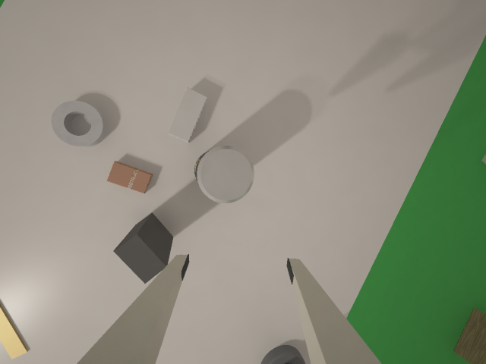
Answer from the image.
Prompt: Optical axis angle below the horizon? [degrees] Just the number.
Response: 75

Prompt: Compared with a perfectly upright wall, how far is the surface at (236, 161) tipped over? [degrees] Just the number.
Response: 90

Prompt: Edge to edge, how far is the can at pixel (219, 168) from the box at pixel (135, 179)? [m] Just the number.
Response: 0.062

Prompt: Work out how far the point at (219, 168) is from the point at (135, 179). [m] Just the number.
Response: 0.154

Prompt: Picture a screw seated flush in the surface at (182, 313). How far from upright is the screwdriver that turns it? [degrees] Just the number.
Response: 0

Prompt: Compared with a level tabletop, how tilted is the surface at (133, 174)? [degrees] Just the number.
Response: 1

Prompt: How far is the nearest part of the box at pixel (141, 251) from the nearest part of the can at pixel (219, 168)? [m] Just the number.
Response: 0.085

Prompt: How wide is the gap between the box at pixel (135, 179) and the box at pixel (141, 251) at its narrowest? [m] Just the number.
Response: 0.033

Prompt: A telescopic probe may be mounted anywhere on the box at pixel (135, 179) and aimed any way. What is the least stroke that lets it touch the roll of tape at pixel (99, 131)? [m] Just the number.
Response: 0.035

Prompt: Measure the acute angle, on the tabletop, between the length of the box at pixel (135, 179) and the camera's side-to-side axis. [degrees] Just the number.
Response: 22

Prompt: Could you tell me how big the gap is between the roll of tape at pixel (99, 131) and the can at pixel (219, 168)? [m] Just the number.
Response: 0.133

